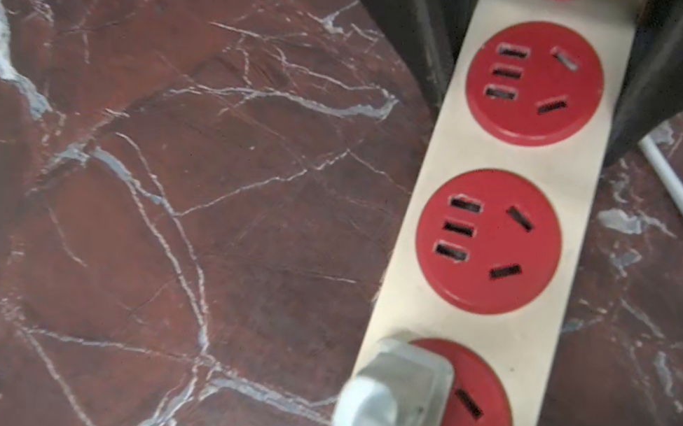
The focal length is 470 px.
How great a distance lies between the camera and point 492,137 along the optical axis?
12.9 cm

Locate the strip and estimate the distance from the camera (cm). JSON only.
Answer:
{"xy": [517, 156], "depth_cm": 12.5}

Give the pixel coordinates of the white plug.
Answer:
[399,389]

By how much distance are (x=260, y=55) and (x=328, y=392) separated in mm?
126

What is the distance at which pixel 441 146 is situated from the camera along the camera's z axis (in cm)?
13.3

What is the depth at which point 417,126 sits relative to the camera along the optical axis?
17.1 centimetres

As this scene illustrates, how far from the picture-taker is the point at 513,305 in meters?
0.111

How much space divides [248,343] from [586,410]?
10.8cm

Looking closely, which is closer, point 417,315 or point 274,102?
point 417,315

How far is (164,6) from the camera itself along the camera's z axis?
0.217 metres

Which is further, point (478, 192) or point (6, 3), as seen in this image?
point (6, 3)

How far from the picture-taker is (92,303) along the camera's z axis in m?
0.178

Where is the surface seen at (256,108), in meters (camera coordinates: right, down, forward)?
(-0.033, -0.037, 0.190)

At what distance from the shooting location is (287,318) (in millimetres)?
159

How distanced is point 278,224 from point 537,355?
0.098 metres

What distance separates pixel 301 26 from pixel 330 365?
126 millimetres

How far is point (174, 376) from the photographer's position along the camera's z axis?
162 mm

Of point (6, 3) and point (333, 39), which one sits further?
point (6, 3)

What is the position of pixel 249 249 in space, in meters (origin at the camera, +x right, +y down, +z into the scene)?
(-0.032, 0.013, 0.171)
